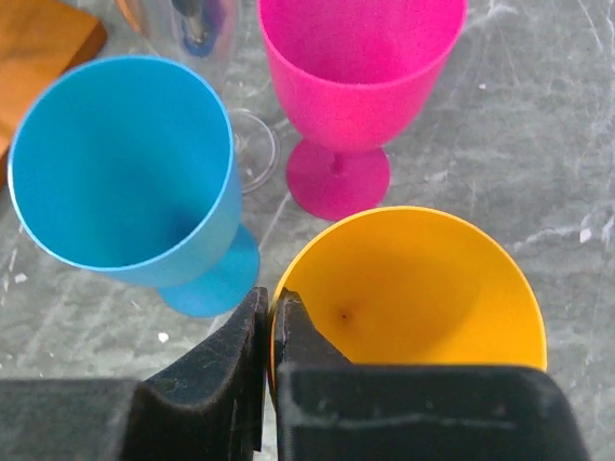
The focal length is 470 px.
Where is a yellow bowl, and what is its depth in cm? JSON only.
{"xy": [411, 286], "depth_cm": 17.3}
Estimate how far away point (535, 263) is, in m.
0.321
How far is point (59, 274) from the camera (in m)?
0.326
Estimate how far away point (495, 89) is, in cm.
35.7
